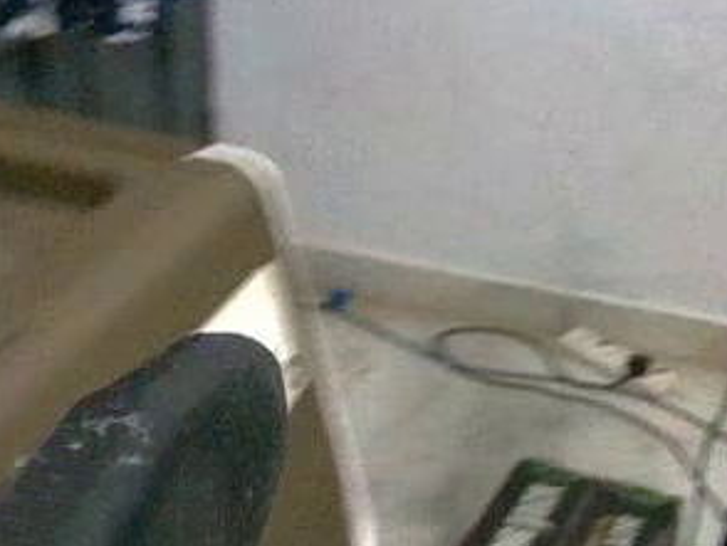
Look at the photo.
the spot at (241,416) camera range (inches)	4
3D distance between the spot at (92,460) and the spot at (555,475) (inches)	40
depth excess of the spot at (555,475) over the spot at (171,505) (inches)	38
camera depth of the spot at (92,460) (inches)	3
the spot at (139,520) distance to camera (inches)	3
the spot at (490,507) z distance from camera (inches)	39
